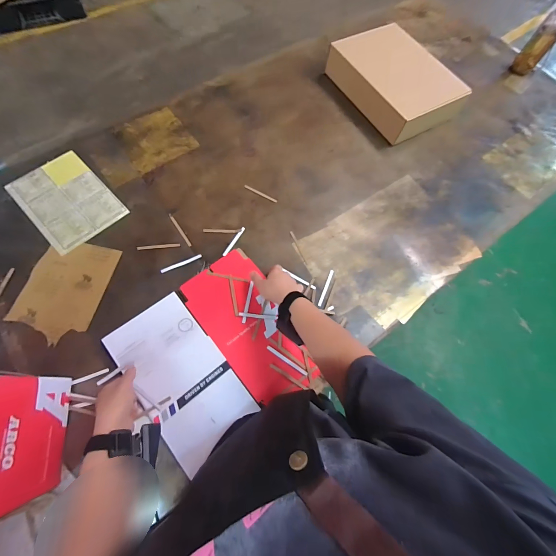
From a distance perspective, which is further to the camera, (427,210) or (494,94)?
(494,94)

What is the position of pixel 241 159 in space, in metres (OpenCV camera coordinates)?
(-0.099, -0.324, 0.754)

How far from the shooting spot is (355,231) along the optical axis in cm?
69.9

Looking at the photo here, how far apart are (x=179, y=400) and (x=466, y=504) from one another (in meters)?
0.482

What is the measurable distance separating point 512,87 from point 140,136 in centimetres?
119.1

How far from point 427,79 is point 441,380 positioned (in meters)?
1.251

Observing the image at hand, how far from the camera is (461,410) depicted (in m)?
1.303

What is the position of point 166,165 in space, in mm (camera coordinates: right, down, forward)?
(-291, -296, 725)

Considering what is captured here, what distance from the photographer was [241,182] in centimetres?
72.9

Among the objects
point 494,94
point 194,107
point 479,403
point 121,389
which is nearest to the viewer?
point 121,389

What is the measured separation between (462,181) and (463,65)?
0.487 m

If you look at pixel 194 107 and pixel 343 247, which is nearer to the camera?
pixel 343 247

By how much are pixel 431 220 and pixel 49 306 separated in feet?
2.981

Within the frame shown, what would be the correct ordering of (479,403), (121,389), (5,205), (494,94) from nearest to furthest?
(121,389), (5,205), (494,94), (479,403)

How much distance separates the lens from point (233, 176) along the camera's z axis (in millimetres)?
731

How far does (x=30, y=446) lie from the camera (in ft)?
1.387

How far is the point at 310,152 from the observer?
752 millimetres

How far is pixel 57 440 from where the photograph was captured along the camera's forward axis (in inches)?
19.11

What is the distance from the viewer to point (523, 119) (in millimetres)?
868

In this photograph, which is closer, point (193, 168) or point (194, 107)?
point (193, 168)

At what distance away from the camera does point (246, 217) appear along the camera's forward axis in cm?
69.4

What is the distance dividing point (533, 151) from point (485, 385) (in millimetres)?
1003

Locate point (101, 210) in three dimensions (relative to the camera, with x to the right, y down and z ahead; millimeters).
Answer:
(-431, -165, 674)
